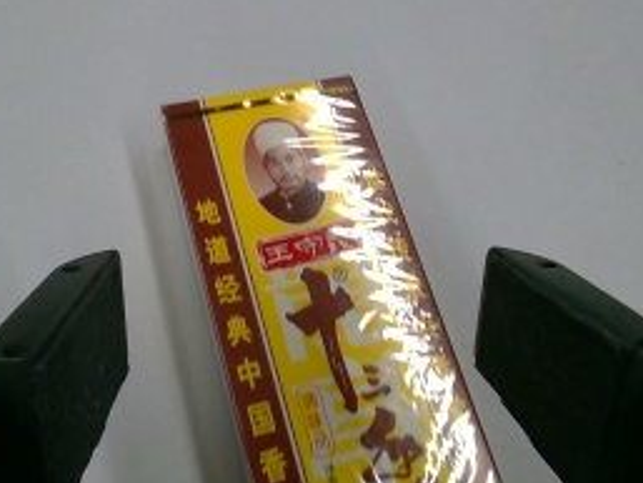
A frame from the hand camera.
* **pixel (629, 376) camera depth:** 7 centimeters
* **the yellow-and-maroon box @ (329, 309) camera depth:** 14 centimeters
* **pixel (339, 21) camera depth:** 20 centimeters
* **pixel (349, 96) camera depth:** 16 centimeters
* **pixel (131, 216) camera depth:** 16 centimeters
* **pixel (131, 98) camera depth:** 17 centimeters
